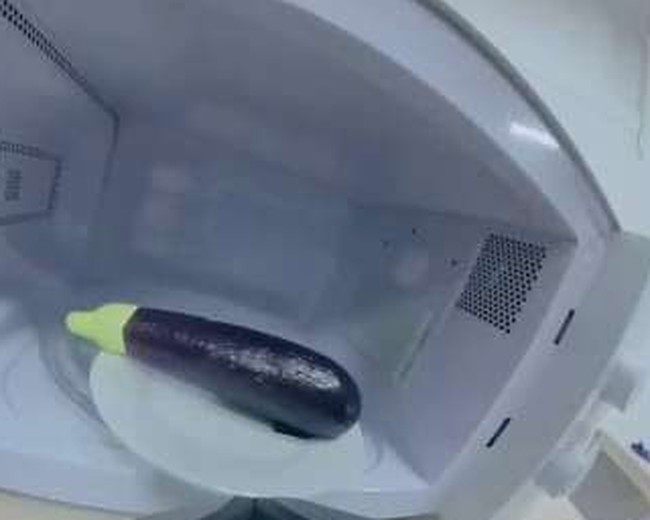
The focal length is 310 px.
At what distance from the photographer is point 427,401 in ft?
0.67

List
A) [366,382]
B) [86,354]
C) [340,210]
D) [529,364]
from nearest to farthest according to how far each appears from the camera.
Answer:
[86,354]
[529,364]
[366,382]
[340,210]

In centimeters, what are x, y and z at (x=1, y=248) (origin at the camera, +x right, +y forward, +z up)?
(-20.6, 13.8, 2.4)

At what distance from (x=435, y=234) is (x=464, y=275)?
1.99 inches

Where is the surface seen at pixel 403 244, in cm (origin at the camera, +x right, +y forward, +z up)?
(7.1, 29.3, 1.5)

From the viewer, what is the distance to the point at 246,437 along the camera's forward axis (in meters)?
0.13

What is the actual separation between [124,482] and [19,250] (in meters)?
0.19

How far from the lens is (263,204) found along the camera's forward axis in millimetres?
354

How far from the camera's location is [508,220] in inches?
7.68

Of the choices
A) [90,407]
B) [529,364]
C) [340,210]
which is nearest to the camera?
[90,407]

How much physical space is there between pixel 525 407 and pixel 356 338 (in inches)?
6.30

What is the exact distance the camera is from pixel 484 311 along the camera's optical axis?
198mm

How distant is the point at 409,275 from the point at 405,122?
151 mm

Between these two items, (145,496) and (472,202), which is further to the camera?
(472,202)

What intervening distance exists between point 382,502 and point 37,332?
0.25m

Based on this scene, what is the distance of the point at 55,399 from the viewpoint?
0.10 meters

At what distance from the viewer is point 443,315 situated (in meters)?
0.22

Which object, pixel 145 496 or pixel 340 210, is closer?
pixel 145 496

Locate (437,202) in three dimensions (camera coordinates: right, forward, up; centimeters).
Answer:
(8.4, 24.0, 4.5)

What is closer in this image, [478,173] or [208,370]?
[208,370]

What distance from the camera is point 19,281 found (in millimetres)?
151

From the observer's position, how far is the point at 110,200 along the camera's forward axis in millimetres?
288

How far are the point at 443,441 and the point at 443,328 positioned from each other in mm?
79
